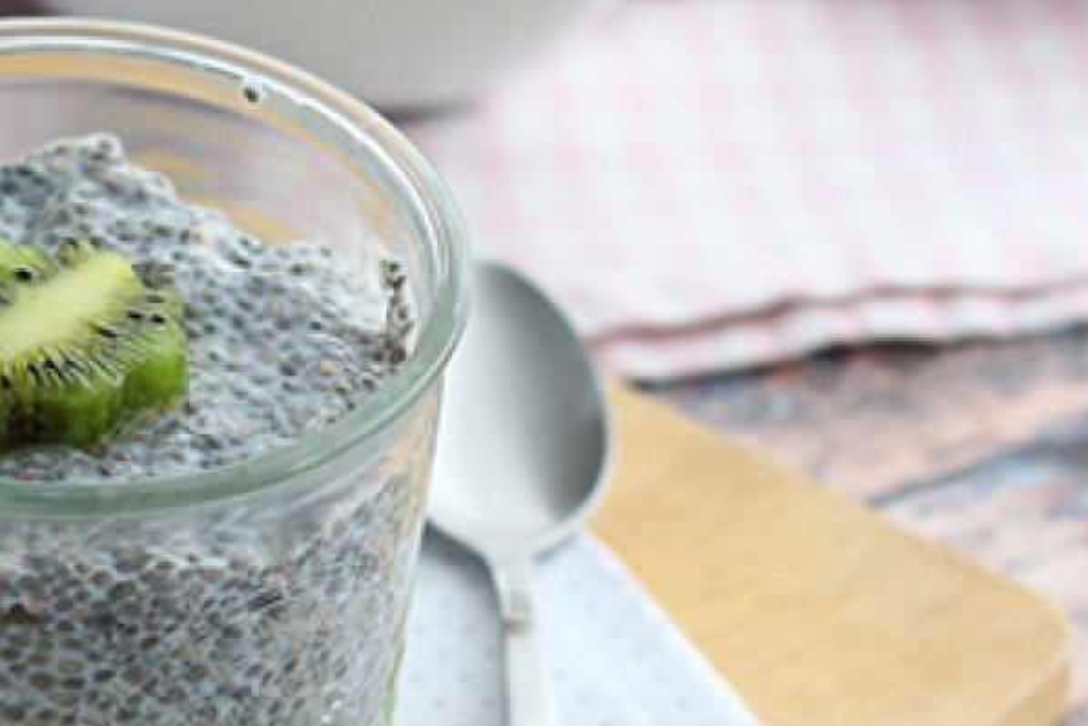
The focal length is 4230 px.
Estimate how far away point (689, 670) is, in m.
0.52
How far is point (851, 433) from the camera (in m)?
0.60
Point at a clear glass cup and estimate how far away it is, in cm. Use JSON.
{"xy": [59, 570], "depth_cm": 42.1}
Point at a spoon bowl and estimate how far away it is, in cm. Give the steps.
Pixel: (520, 425)
Edge pixels: (513, 555), (522, 278)
Size in the image = √((522 − 513)² + (555 − 278)²) = 277 px
Real size ≈ 3.6 cm
Depth = focal length × real size / size in the image = 4230 × 3.6 / 277 = 55.0 cm
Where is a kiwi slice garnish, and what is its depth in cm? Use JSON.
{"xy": [33, 345], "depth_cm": 42.9}
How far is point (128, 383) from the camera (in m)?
0.43
